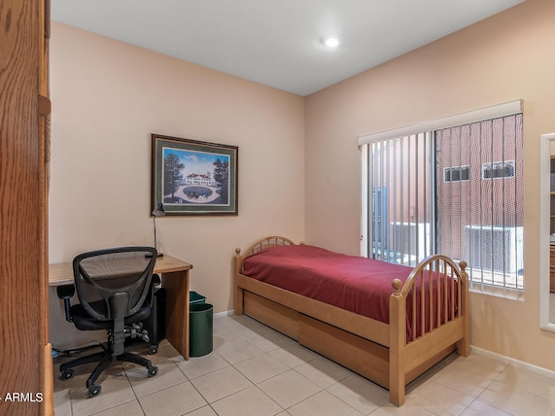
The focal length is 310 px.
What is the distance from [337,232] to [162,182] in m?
2.10

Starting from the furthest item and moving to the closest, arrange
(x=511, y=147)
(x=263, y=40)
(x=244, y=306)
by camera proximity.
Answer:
(x=244, y=306), (x=263, y=40), (x=511, y=147)

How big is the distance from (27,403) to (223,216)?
2950mm

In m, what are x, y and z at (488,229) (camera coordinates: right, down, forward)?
(1.75, 0.18, 2.52)

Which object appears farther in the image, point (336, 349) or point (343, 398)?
point (336, 349)

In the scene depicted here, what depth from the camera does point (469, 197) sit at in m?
2.61

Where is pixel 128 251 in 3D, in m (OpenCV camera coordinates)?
(-1.00, 0.29, 2.11)

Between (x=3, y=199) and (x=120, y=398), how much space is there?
201 cm

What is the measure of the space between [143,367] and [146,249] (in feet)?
3.27

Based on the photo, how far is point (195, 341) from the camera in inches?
102

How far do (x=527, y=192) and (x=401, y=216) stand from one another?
3.47ft

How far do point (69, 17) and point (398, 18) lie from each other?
2.69m

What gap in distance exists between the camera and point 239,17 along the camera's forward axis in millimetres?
2533

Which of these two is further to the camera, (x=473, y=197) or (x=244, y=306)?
(x=244, y=306)

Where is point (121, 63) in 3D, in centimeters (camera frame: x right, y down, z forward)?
(-146, -135, 292)

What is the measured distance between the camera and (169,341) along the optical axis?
2.84 meters

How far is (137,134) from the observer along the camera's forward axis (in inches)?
118

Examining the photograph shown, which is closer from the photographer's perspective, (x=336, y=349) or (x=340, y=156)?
(x=336, y=349)

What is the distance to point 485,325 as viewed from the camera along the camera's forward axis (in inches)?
99.6

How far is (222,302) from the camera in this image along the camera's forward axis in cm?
355

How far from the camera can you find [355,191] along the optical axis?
3609 millimetres

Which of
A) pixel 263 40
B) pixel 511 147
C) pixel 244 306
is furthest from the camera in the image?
pixel 244 306

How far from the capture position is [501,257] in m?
2.45
